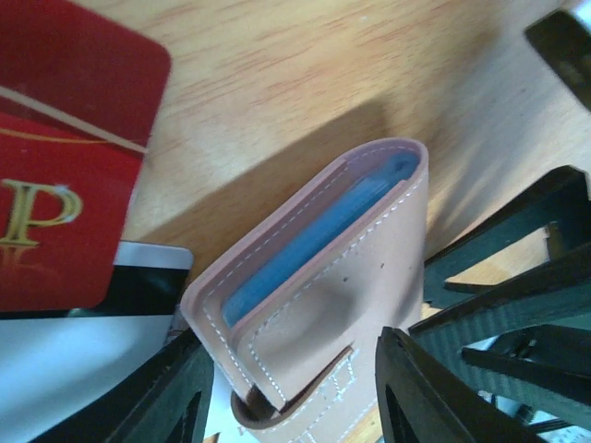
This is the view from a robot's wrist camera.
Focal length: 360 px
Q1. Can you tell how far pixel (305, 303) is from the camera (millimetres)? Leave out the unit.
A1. 81

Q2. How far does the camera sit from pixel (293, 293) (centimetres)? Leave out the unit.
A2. 7.8

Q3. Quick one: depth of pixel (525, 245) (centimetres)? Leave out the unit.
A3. 26.1

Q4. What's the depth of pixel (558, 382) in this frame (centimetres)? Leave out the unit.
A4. 10.6

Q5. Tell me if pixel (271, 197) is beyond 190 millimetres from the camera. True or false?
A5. False

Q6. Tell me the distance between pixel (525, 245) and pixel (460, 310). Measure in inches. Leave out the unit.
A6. 7.5

